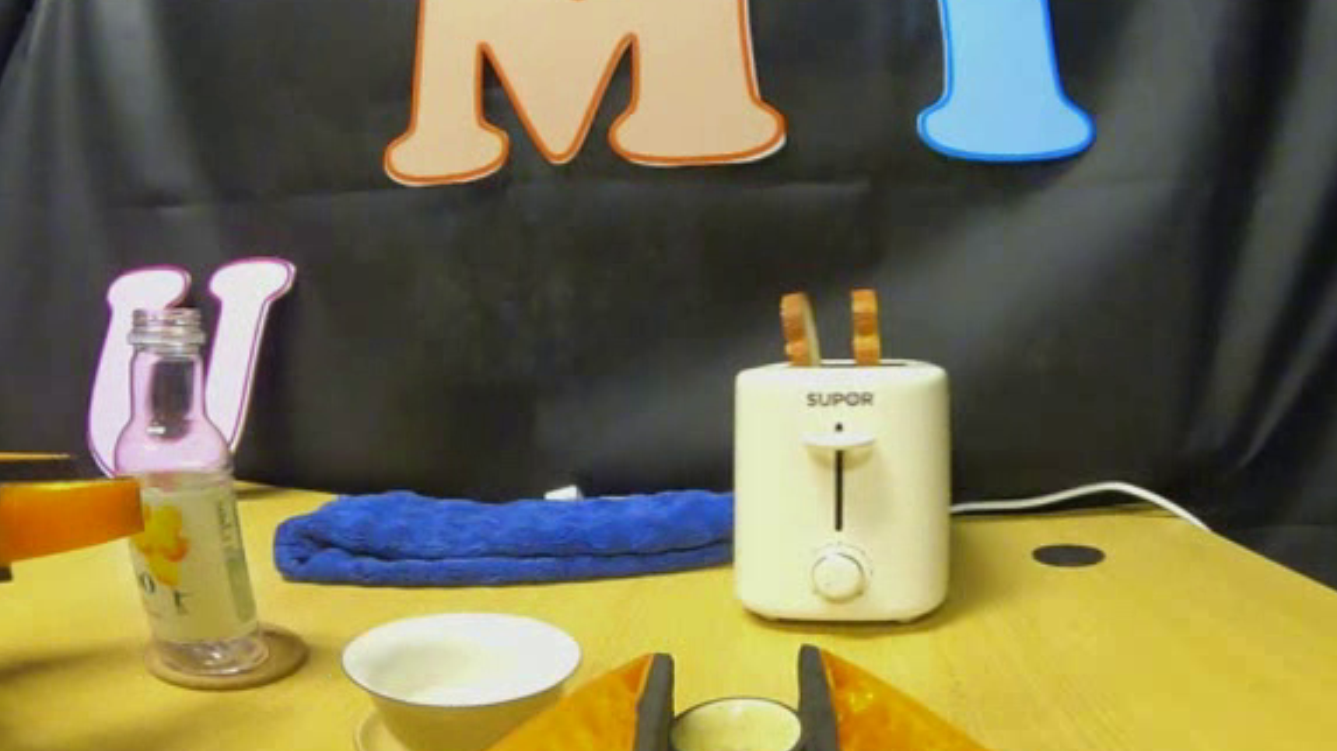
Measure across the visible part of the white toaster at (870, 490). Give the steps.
Actual size: about 12.8 cm
Edge pixels: (733, 490), (948, 490)
Size in pixels = 948 - 733 = 215 px
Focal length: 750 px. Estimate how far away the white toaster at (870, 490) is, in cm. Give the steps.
Depth = focal length * actual size / size in pixels = 750 * 12.8 / 215 = 44.7 cm
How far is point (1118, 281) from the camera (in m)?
0.61
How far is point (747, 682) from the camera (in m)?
0.34
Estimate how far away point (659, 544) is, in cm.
54.0
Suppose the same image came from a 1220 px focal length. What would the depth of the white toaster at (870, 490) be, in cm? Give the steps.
Depth = focal length * actual size / size in pixels = 1220 * 12.8 / 215 = 72.6 cm
